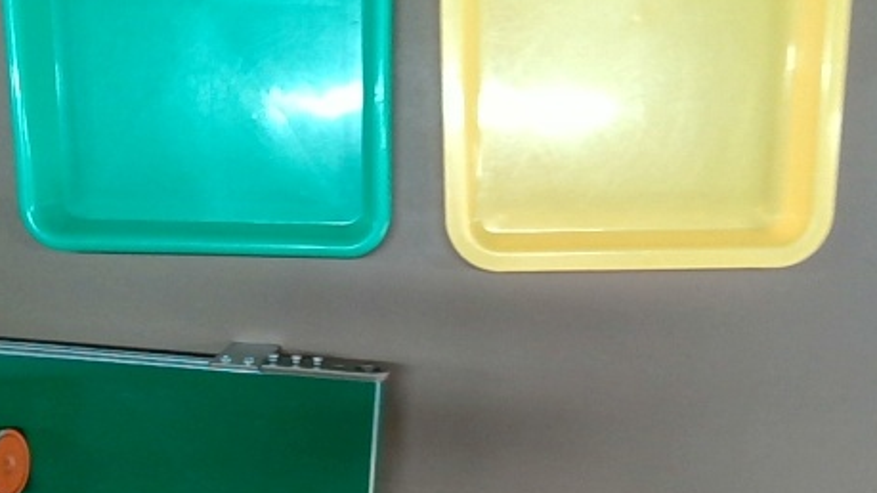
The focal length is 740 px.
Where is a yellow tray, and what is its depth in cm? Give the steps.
Position in the image: (646, 52)
Opposite edges: (442, 65), (845, 65)
Size in the image = 845 - 442 = 403 px
Real size: about 26.6 cm
Distance = focal length * real size / size in the image = 740 * 26.6 / 403 = 48.8 cm
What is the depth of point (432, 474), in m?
0.561
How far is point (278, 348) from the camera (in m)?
0.540
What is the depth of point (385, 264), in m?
0.532
